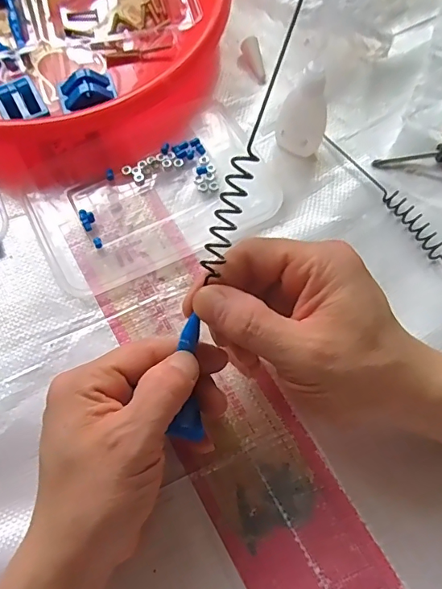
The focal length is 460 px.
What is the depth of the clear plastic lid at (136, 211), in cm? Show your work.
Endpoints: (48, 264), (261, 161)
Physical size ~ 16.9 cm
Apparent size = sqrt((261 - 48)**2 + (264 - 161)**2) = 237 px
Depth = focal length * physical size / apparent size = 460 * 16.9 / 237 = 32.8 cm
